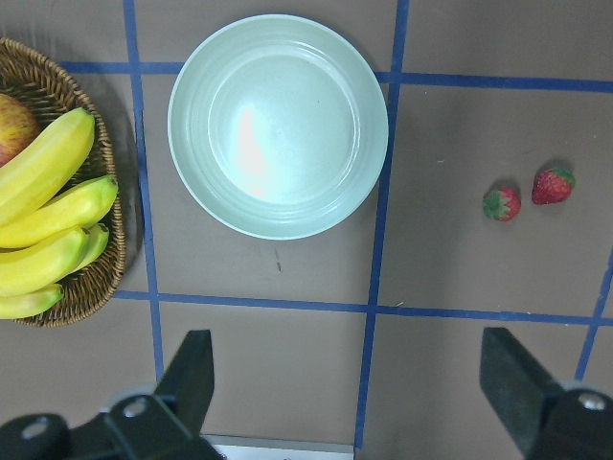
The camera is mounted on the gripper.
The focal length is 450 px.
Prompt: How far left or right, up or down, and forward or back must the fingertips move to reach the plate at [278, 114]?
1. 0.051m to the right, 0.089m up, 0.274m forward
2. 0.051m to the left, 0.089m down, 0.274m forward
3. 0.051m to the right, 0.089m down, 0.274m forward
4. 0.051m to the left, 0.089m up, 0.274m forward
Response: 4

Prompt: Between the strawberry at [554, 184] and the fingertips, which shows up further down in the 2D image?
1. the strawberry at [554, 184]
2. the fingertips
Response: 2

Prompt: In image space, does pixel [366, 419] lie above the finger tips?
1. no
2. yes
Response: 1

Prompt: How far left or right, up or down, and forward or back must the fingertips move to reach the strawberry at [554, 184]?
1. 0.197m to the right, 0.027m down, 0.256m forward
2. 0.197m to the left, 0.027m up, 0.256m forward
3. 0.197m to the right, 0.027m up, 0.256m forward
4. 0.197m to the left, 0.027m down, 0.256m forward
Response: 3

